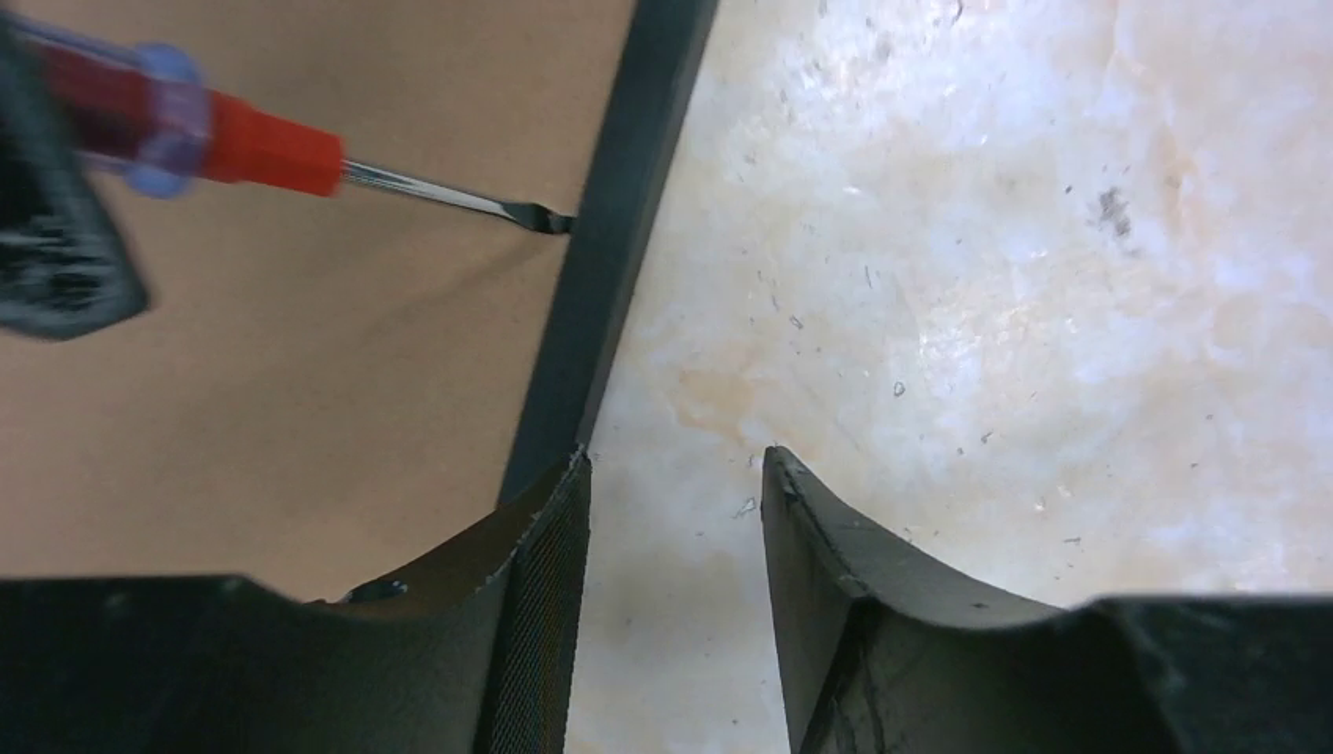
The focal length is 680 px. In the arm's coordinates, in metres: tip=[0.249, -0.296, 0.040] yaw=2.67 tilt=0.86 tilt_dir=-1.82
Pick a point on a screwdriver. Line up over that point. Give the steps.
Screwdriver: at (168, 132)
Spot straight below the gripper: (699, 450)
Offset right in the image ≈ -0.051 m
Offset up in the image ≈ 0.054 m
Image right, in the arm's axes = (cos(yaw), sin(yaw)) = (cos(2.67), sin(2.67)) = (-0.891, 0.454)
Image up, in the arm's axes = (-sin(yaw), cos(yaw)) = (-0.454, -0.891)
Move = offset right × image right + offset up × image up = -0.051 × (-0.891, 0.454) + 0.054 × (-0.454, -0.891) = (0.021, -0.071) m
Goal = tip + move = (0.249, -0.296) + (0.021, -0.071) = (0.270, -0.367) m
Distance to move = √(0.021² + (-0.071)²) = 0.074 m
Already lined up (within 0.02 m)? 0.074 ≥ 0.02, so no
